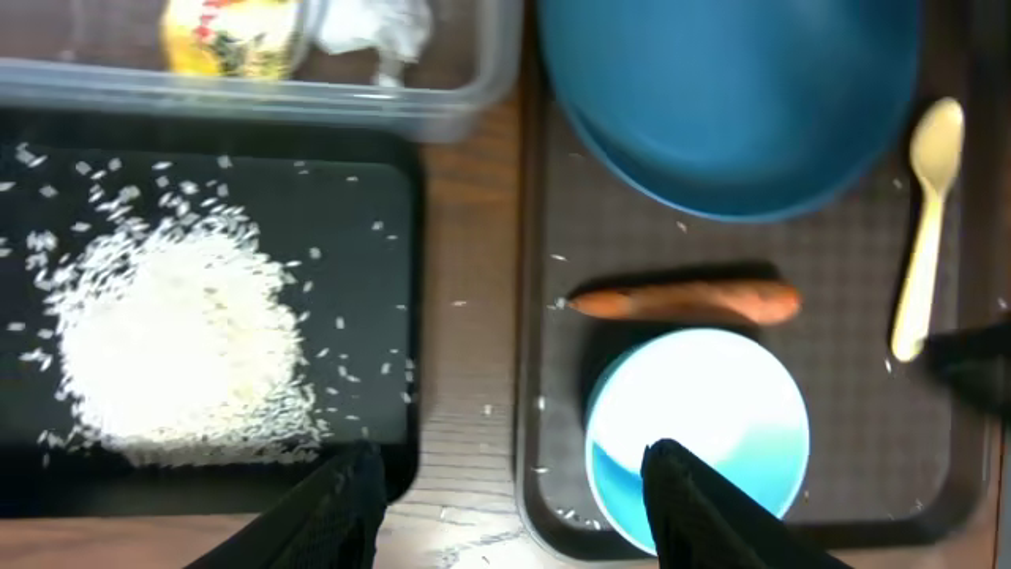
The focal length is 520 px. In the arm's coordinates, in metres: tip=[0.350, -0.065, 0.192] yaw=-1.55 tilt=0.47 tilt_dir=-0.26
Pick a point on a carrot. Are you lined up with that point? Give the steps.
Carrot: at (681, 297)
Where the gripper would land: (458, 343)
Error right in the picture ~ 0.123 m
Error up in the picture ~ 0.027 m
Picture right, in the arm's axes = (cos(yaw), sin(yaw)) = (cos(-1.55), sin(-1.55)) = (0.021, -1.000)
Picture up, in the arm's axes = (-sin(yaw), cos(yaw)) = (1.000, 0.021)
Move = error right * picture right + error up * picture up = 0.123 * (0.021, -1.000) + 0.027 * (1.000, 0.021) = (0.030, -0.122) m
New position = tip + move = (0.350, -0.065) + (0.030, -0.122) = (0.380, -0.187) m
Distance to move = sqrt(0.030**2 + (-0.122)**2) = 0.126 m
Lined up (within 0.02 m)? 0.126 >= 0.02, so no
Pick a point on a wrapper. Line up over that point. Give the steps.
Wrapper: at (237, 32)
Where the gripper would land: (458, 343)
Error right in the picture ~ -0.101 m
Error up in the picture ~ 0.145 m
Picture right, in the arm's axes = (cos(yaw), sin(yaw)) = (cos(-1.55), sin(-1.55)) = (0.021, -1.000)
Picture up, in the arm's axes = (-sin(yaw), cos(yaw)) = (1.000, 0.021)
Move = error right * picture right + error up * picture up = -0.101 * (0.021, -1.000) + 0.145 * (1.000, 0.021) = (0.143, 0.104) m
New position = tip + move = (0.350, -0.065) + (0.143, 0.104) = (0.493, 0.039) m
Distance to move = sqrt(0.143**2 + 0.104**2) = 0.177 m
Lined up before the move (within 0.02 m)? 0.177 >= 0.02, so no
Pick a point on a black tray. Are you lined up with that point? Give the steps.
Black tray: at (372, 206)
Where the gripper would land: (458, 343)
Error right in the picture ~ -0.048 m
Error up in the picture ~ 0.076 m
Picture right, in the arm's axes = (cos(yaw), sin(yaw)) = (cos(-1.55), sin(-1.55)) = (0.021, -1.000)
Picture up, in the arm's axes = (-sin(yaw), cos(yaw)) = (1.000, 0.021)
Move = error right * picture right + error up * picture up = -0.048 * (0.021, -1.000) + 0.076 * (1.000, 0.021) = (0.075, 0.050) m
New position = tip + move = (0.350, -0.065) + (0.075, 0.050) = (0.425, -0.015) m
Distance to move = sqrt(0.075**2 + 0.050**2) = 0.090 m
Lined up (within 0.02 m)? 0.090 >= 0.02, so no
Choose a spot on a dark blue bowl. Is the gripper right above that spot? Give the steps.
Dark blue bowl: at (727, 95)
Where the gripper would land: (458, 343)
Error right in the picture ~ 0.157 m
Error up in the picture ~ 0.148 m
Picture right, in the arm's axes = (cos(yaw), sin(yaw)) = (cos(-1.55), sin(-1.55)) = (0.021, -1.000)
Picture up, in the arm's axes = (-sin(yaw), cos(yaw)) = (1.000, 0.021)
Move = error right * picture right + error up * picture up = 0.157 * (0.021, -1.000) + 0.148 * (1.000, 0.021) = (0.151, -0.154) m
New position = tip + move = (0.350, -0.065) + (0.151, -0.154) = (0.501, -0.219) m
Distance to move = sqrt(0.151**2 + (-0.154)**2) = 0.216 m
Lined up (within 0.02 m)? 0.216 >= 0.02, so no
